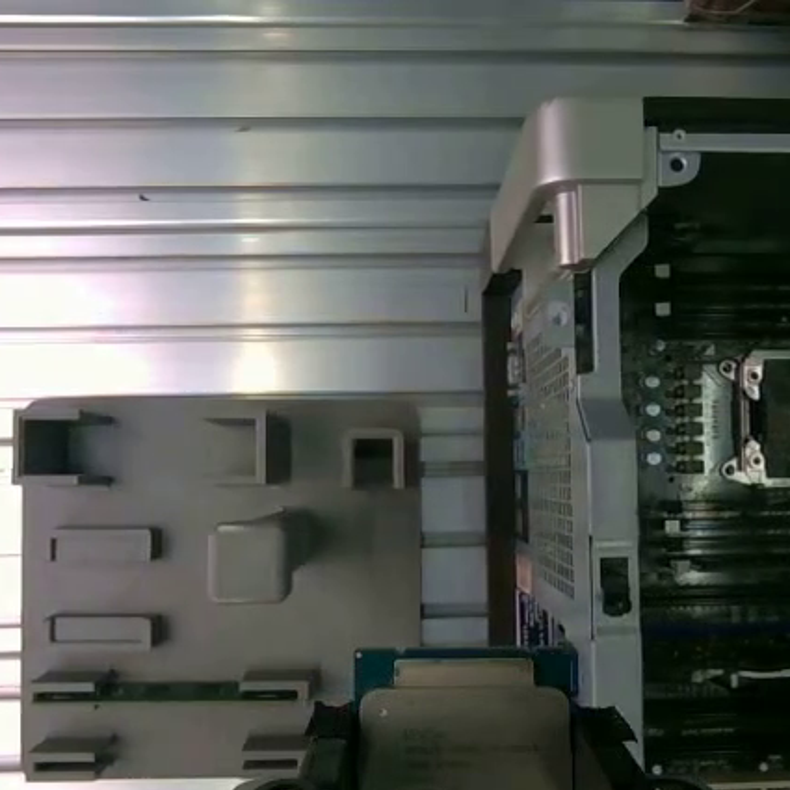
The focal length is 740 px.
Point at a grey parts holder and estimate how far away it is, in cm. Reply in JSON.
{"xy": [212, 562], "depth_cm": 26.8}
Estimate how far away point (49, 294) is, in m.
0.411
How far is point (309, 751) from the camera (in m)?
0.128
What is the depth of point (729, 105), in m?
0.252
